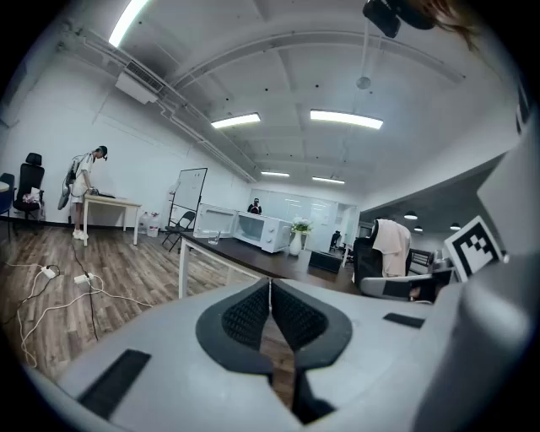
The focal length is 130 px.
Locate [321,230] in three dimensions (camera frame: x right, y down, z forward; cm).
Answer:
(228.4, 64.1, 525.0)

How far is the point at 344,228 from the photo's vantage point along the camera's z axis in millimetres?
5114

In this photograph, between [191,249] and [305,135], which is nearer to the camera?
[191,249]

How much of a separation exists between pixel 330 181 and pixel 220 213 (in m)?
5.131

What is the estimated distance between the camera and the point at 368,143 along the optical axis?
113.57 inches

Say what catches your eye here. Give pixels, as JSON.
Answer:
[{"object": "distant cup", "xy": [213, 236]}]

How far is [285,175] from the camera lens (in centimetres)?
542.1

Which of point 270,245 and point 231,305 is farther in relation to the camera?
point 270,245

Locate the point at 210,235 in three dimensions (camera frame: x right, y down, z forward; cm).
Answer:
(-44.8, 15.3, 92.4)

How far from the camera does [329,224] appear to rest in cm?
521.2

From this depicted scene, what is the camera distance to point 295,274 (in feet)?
2.007

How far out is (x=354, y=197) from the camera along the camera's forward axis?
4983 mm

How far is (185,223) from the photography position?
2896 millimetres

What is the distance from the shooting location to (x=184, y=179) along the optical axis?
8.997 feet

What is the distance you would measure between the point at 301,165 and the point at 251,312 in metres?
6.192

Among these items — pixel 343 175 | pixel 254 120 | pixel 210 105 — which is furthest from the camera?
pixel 343 175

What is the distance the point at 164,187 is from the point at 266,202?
13.755 ft

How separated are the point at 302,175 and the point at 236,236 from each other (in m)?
5.421
